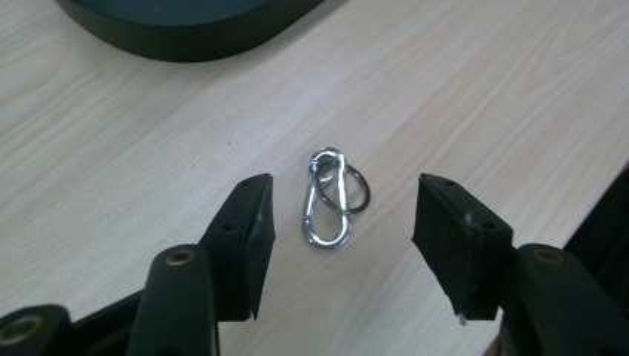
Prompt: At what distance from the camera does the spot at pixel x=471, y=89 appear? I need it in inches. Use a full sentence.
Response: Seen from the camera, the spot at pixel x=471, y=89 lies at a depth of 7.2 inches.

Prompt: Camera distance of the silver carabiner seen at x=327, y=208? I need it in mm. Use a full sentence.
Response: From the viewpoint of this photo, the silver carabiner seen at x=327, y=208 is 160 millimetres away.

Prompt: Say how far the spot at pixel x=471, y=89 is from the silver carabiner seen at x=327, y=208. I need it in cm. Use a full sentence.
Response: Between the spot at pixel x=471, y=89 and the silver carabiner seen at x=327, y=208, the distance is 10.9 centimetres.

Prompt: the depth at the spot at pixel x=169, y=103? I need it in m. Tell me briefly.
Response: The spot at pixel x=169, y=103 sits 0.158 metres from the camera.

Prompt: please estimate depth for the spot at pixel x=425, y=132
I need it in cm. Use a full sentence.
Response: The distance between the lens and the spot at pixel x=425, y=132 is 17.5 centimetres.

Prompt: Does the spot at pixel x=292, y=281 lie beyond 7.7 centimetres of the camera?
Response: yes

